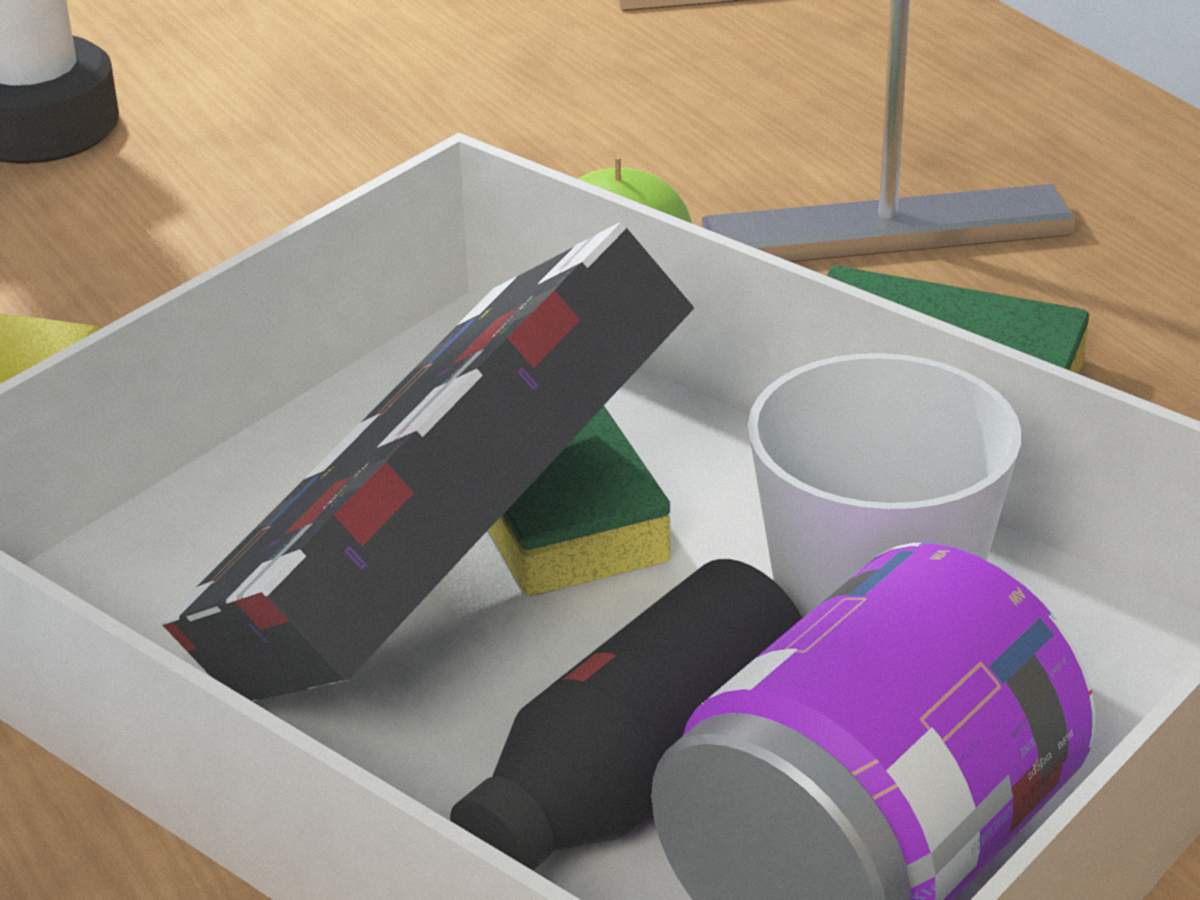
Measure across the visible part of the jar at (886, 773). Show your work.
Actual span ≈ 8.7 cm
Opposite edges: (775, 642), (974, 877)
Span in pixels = √((974 - 775)² + (877 - 642)²) = 308 px
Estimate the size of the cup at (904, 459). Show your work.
Actual span ≈ 8.7 cm
Opposite edges: (761, 504), (1019, 424)
Span in pixels = √((1019 - 761)² + (504 - 424)²) = 270 px
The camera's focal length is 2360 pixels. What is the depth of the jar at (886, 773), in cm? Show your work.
Distance = focal length × actual span / span in pixels = 2360 × 8.7 / 308 = 66.7 cm
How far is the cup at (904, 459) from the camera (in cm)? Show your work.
Distance = focal length × actual span / span in pixels = 2360 × 8.7 / 270 = 76.0 cm
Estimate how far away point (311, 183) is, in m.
1.09
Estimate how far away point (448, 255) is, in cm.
98.3
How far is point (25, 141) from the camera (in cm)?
110.0
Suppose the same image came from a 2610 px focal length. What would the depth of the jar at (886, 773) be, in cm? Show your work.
Distance = focal length × actual span / span in pixels = 2610 × 8.7 / 308 = 73.7 cm
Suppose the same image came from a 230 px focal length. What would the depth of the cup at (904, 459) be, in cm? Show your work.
Distance = focal length × actual span / span in pixels = 230 × 8.7 / 270 = 7.4 cm
